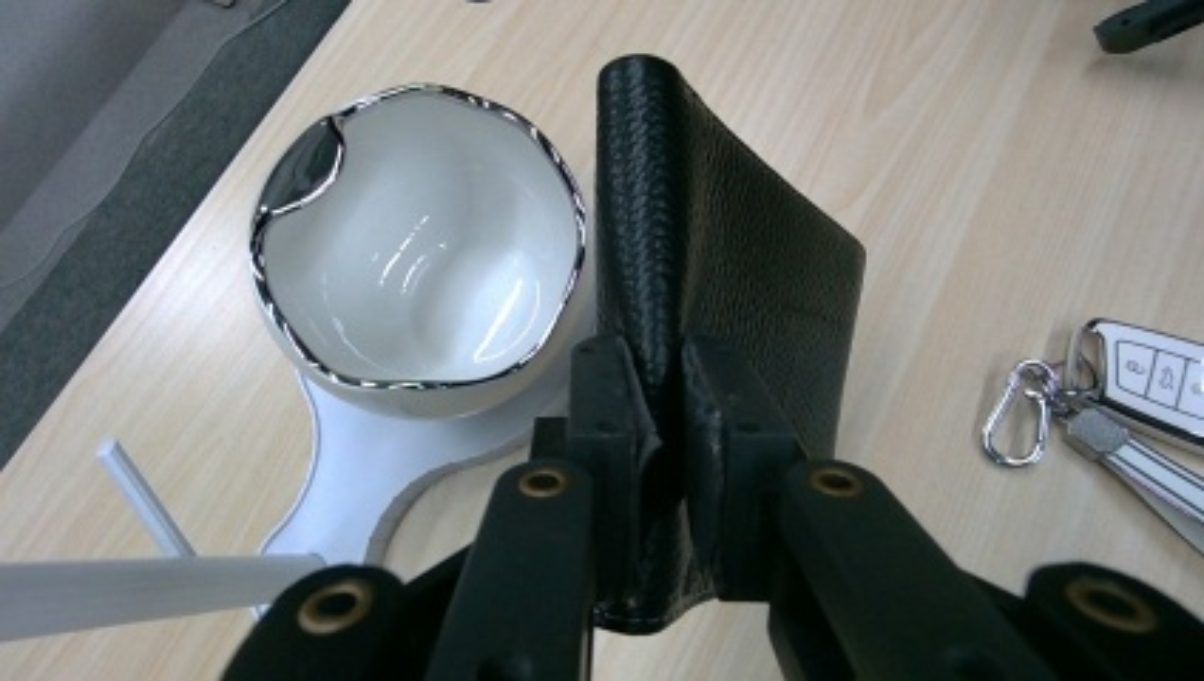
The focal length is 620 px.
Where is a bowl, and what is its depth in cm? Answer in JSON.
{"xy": [418, 222], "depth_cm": 29.6}
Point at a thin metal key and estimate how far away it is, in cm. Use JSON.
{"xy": [1165, 483], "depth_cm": 23.3}
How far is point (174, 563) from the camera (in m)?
0.208
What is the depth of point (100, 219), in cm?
135.0
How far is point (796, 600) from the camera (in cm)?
6.9
